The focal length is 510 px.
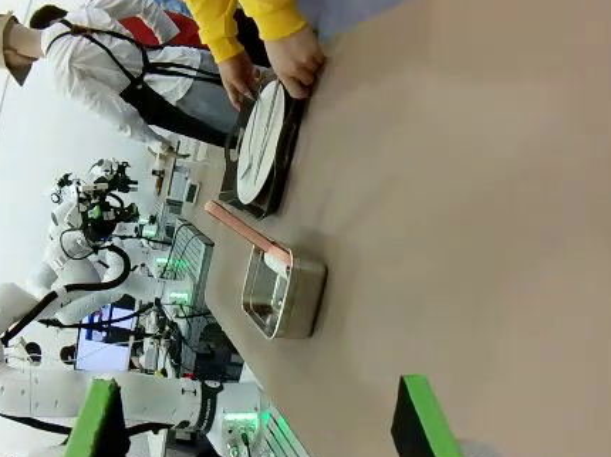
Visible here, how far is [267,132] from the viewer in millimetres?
1015

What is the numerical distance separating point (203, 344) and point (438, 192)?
1931mm

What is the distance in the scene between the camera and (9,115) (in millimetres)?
3943

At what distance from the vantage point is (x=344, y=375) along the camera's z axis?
589 mm

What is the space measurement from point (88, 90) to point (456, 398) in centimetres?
140.8

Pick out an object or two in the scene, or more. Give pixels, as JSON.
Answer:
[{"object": "plate", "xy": [265, 142]}]

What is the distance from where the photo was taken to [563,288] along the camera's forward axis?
33.7 centimetres

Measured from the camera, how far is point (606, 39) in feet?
1.078

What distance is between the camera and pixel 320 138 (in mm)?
800

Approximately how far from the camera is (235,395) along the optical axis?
114.6 cm

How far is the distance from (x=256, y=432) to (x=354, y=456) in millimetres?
660

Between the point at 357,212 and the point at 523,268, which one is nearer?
the point at 523,268

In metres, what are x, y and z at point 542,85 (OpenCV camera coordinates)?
(0.198, -0.120, 0.389)

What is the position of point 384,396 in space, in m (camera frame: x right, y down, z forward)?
(0.083, 0.172, 0.505)

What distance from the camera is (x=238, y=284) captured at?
3.432 ft

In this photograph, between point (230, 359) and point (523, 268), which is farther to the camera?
point (230, 359)

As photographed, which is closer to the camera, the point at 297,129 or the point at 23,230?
the point at 297,129

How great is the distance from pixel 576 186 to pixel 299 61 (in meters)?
0.572
